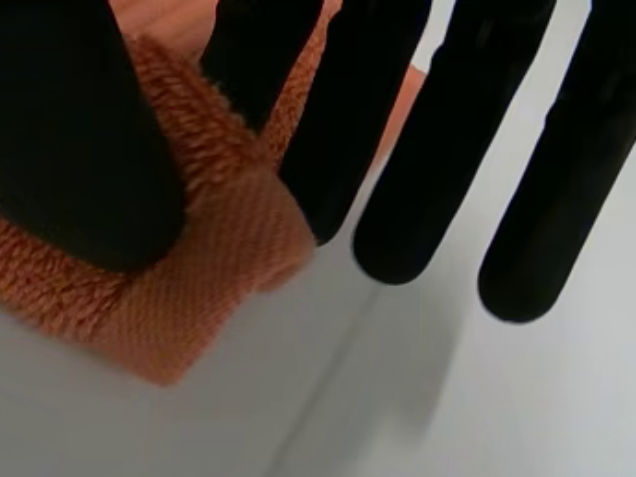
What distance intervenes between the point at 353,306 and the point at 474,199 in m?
0.07

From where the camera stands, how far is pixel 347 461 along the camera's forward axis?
0.14 m

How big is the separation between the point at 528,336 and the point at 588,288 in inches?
1.70

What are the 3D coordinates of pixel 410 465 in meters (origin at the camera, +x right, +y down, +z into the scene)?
(0.019, 0.048, 0.150)

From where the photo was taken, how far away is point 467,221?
0.706ft

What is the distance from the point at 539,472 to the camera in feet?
0.56

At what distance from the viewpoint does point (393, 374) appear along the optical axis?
6.38 inches

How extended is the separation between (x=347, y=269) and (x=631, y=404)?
0.10 m

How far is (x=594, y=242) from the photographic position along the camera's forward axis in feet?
0.82

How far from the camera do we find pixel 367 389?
15.6 cm

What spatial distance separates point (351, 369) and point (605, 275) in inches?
4.83

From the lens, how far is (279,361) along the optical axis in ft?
0.48

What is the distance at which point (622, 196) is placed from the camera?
0.28 m

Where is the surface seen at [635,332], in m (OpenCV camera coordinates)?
(0.101, 0.030, 0.232)

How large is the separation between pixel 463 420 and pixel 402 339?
2.4 centimetres

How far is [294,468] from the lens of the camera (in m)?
0.13

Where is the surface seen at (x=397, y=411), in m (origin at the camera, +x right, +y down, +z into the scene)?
(0.017, 0.038, 0.158)

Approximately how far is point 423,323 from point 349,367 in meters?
0.03
